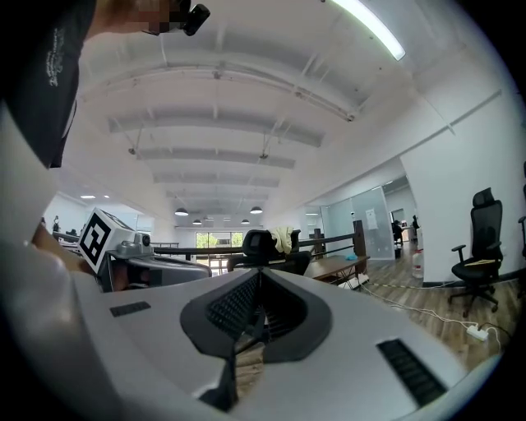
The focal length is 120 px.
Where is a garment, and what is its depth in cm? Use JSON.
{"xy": [283, 238], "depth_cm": 52.4}
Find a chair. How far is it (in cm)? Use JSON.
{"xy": [256, 244], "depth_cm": 66.5}
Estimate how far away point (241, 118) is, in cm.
250.6
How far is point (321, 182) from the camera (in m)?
3.491
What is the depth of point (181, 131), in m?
2.574
